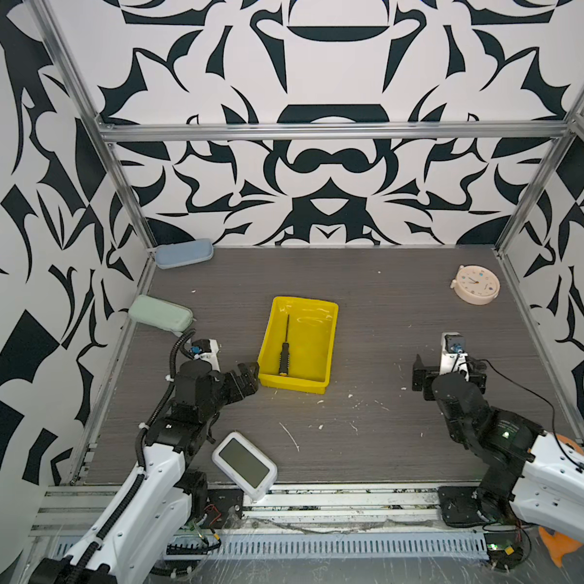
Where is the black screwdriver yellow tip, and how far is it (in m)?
(284, 358), 0.945 m
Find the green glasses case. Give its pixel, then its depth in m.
(164, 314), 1.039 m
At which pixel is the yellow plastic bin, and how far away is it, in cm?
(312, 329), 103.9 cm
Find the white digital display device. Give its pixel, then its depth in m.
(238, 456), 0.781 m
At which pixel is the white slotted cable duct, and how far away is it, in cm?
(279, 546), 71.3 cm
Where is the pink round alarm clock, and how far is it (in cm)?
(475, 285), 110.1 cm
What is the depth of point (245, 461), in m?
0.777
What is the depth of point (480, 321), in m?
1.074
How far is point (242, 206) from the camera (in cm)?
116.5
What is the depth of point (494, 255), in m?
1.241
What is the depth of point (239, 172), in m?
1.066
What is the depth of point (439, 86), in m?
0.889
